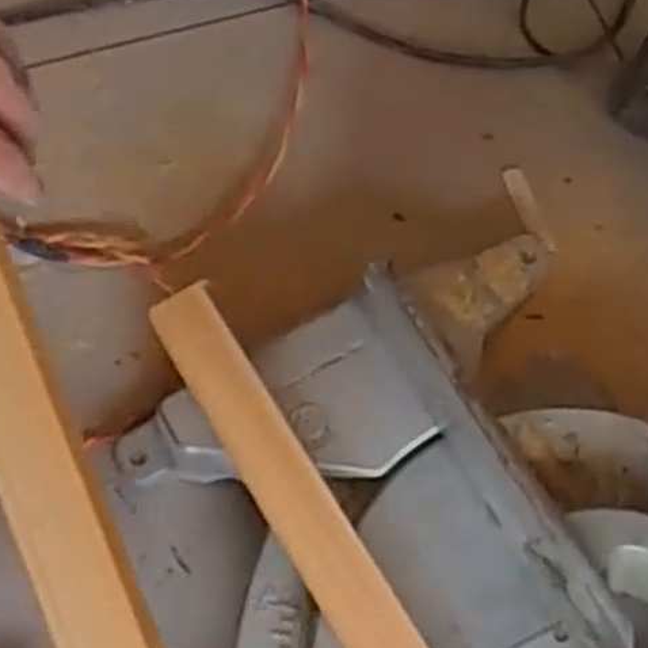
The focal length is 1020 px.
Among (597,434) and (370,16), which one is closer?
(597,434)

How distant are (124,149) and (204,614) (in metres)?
0.292

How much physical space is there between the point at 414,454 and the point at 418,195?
19.9 cm

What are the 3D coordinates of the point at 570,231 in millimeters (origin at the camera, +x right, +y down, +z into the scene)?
(158, -60, 655)

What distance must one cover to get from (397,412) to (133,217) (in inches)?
8.75

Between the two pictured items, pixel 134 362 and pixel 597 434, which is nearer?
pixel 597 434

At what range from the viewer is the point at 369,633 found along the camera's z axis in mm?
471

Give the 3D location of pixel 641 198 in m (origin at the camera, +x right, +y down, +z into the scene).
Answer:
(0.208, -0.082, 0.667)

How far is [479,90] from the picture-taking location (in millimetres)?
684

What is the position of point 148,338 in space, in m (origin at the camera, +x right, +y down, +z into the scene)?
(-0.105, 0.008, 0.615)

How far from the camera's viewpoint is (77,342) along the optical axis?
0.612 meters

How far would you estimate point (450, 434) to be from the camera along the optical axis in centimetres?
53.5

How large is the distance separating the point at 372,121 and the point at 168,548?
29.9 centimetres

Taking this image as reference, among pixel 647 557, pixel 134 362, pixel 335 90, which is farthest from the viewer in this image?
pixel 335 90

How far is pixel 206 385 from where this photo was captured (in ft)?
1.629

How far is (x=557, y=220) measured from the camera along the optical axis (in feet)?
2.151

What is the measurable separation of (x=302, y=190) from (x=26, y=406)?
0.326m

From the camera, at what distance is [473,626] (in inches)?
19.77

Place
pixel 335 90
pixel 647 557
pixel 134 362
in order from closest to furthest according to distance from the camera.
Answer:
1. pixel 647 557
2. pixel 134 362
3. pixel 335 90

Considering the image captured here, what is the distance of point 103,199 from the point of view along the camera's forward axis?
25.46 inches

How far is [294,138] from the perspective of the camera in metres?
0.662

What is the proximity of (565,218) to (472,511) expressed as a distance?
229 millimetres

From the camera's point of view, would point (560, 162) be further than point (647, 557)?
Yes
